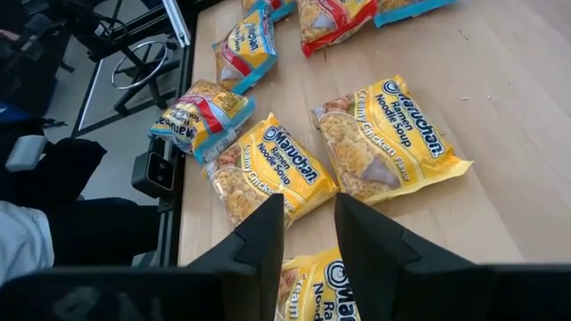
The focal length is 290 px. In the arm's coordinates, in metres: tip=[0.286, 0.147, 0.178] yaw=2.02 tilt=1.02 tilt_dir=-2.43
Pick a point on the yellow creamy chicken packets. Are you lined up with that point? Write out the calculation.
Yellow creamy chicken packets: pixel (387, 142)
Going straight down, the gripper lands at: (379, 295)
Gap right in the image ≈ 0.035 m
Gap up in the image ≈ 0.128 m
Image right, in the arm's axes = (cos(yaw), sin(yaw)) = (cos(2.02), sin(2.02)) = (-0.434, 0.901)
Image up, in the arm's axes = (-sin(yaw), cos(yaw)) = (-0.901, -0.434)
Move = gap right · image right + gap up · image up = 0.035 · (-0.434, 0.901) + 0.128 · (-0.901, -0.434) = (-0.131, -0.024) m
Goal = tip + move = (0.286, 0.147) + (-0.131, -0.024) = (0.155, 0.123) m
Length of the move = √((-0.131)² + (-0.024)²) = 0.133 m
Lined up (within 0.02 m)? 0.133 ≥ 0.02, so no
